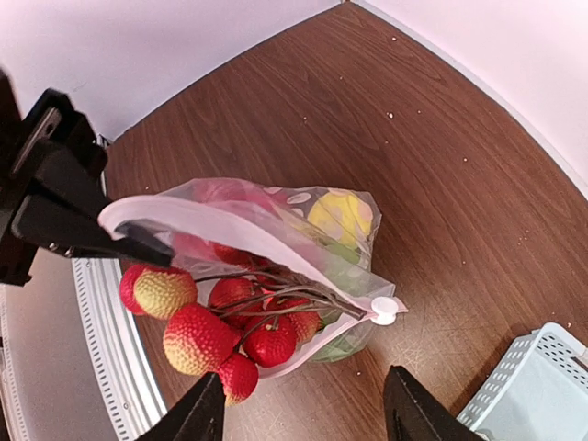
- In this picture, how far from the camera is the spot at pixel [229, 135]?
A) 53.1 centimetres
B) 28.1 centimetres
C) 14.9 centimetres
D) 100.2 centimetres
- A)
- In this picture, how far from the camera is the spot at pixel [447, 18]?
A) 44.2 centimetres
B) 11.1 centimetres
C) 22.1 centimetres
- A)
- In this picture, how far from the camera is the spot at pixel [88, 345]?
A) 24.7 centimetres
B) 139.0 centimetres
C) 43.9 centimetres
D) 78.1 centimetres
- C)
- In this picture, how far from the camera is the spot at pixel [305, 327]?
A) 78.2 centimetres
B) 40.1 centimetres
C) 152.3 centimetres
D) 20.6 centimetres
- D)
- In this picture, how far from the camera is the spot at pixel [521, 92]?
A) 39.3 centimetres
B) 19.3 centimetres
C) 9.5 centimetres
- A)
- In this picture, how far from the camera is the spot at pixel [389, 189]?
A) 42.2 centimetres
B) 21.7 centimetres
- A)
